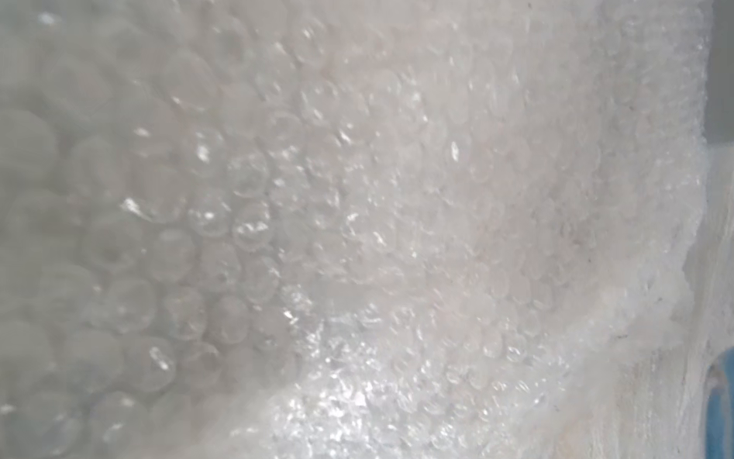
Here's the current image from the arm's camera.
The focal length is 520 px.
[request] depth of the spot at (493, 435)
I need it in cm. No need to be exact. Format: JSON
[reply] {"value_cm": 17}
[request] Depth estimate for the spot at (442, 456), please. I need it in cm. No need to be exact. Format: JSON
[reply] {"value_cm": 15}
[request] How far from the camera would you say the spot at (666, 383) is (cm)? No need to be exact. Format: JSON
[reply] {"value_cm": 28}
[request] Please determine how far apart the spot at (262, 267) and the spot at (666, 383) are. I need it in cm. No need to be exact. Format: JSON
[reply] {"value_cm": 26}
